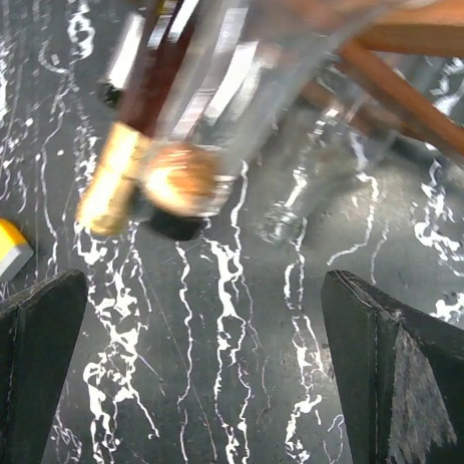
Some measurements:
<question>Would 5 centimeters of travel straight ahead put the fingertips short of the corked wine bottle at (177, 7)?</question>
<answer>yep</answer>
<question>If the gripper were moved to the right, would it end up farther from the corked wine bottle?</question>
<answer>yep</answer>
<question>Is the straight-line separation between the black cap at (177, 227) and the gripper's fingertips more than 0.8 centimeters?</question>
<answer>yep</answer>
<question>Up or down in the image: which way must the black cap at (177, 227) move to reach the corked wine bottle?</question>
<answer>up</answer>
